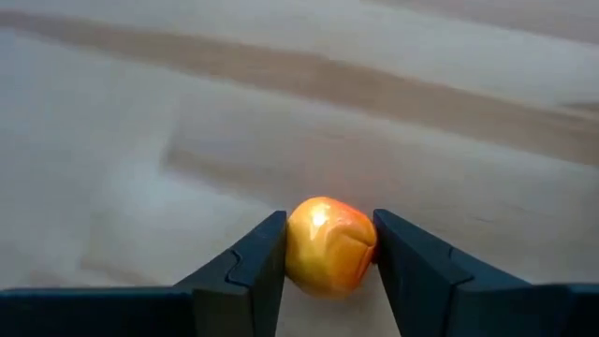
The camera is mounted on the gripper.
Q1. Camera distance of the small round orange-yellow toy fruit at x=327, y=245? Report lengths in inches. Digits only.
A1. 3.4

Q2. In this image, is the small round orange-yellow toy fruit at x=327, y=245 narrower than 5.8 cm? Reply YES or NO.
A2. YES.

